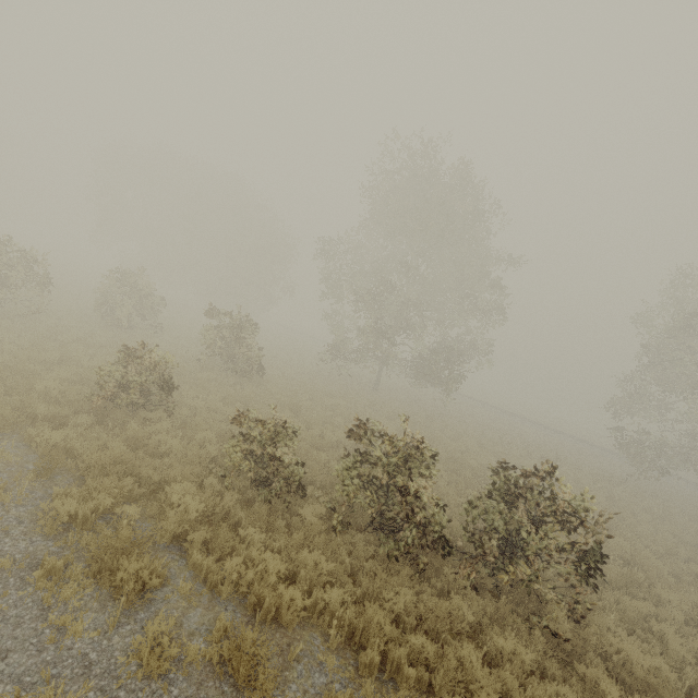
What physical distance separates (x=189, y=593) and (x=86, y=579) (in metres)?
1.40

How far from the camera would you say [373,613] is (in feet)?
18.1

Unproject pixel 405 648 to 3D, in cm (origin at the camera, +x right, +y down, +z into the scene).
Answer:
(84, 450, 525)

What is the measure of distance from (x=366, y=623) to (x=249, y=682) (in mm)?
1931

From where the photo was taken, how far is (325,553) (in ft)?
22.6

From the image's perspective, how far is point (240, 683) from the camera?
389 centimetres

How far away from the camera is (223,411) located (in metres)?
12.6

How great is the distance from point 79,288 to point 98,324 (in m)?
12.0

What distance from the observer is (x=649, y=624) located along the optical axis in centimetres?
859

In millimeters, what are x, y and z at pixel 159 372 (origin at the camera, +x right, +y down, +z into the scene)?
(-5197, 644, 9586)

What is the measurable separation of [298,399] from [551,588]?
12.2 m

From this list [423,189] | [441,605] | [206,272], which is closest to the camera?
[441,605]

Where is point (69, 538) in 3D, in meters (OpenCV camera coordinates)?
(-4.26, 2.88, 5.31)

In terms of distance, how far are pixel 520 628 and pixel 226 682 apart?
212 inches

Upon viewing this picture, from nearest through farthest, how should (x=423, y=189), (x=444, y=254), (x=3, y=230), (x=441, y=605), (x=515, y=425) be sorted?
(x=441, y=605)
(x=423, y=189)
(x=444, y=254)
(x=515, y=425)
(x=3, y=230)

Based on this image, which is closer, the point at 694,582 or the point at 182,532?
the point at 182,532

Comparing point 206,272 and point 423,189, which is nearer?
point 423,189

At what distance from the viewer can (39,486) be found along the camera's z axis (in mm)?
6324

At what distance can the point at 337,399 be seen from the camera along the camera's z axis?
2016cm

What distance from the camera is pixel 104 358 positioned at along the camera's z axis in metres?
13.0

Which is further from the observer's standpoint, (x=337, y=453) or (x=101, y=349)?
(x=101, y=349)

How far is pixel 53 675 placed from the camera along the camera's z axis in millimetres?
3762
